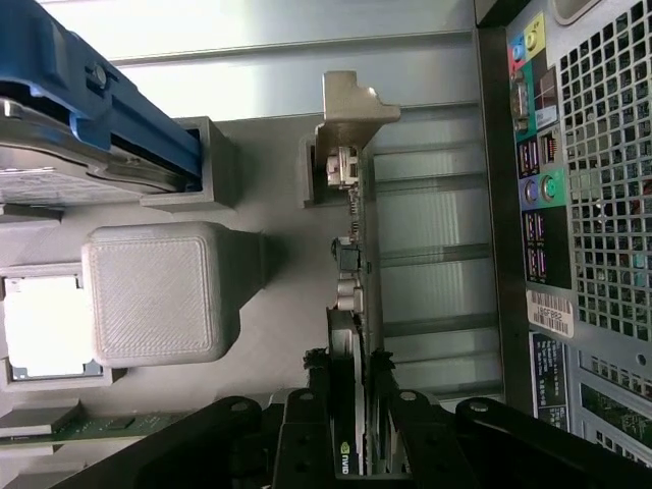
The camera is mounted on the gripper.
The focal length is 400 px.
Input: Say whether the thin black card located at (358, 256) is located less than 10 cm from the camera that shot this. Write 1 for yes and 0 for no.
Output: 0
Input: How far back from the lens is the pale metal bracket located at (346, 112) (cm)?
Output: Its depth is about 10 cm.
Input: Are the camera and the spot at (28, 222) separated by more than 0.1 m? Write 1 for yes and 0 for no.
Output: 1
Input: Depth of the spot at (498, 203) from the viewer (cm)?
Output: I'd say 21 cm.
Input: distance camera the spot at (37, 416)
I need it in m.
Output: About 0.20 m from the camera.
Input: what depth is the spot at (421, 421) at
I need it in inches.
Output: Depth: 4 in.
